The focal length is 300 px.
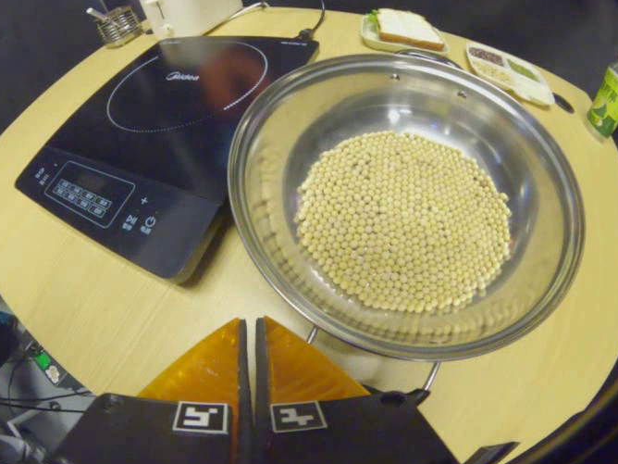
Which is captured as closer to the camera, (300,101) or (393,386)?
(393,386)

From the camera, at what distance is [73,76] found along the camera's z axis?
39.0 centimetres

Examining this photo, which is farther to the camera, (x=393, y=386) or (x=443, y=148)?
(x=443, y=148)

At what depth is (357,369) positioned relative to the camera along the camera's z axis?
0.628 ft

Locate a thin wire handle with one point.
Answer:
(434, 374)

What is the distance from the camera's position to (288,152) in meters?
0.225

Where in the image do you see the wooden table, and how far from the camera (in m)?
(68, 302), 0.195 m

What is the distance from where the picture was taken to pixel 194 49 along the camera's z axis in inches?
12.20

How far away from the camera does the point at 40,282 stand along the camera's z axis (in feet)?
0.650

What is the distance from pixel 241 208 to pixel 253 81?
0.615 ft

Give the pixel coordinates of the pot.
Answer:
(406, 205)

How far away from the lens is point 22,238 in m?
0.218

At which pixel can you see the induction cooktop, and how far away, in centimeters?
[156, 135], 22.6 centimeters

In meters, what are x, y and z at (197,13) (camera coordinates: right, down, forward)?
(-0.178, -0.452, 0.374)

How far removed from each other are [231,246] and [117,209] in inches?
3.79

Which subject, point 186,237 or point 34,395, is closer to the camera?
point 186,237

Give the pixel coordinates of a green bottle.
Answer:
[611,94]

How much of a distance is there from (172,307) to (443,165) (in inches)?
10.46

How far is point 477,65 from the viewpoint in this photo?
14.22 inches

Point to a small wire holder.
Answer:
(117,24)

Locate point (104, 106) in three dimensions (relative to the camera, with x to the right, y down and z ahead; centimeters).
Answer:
(-22.8, -16.3, 25.2)

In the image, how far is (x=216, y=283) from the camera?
0.711 feet

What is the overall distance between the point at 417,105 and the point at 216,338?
10.71 inches
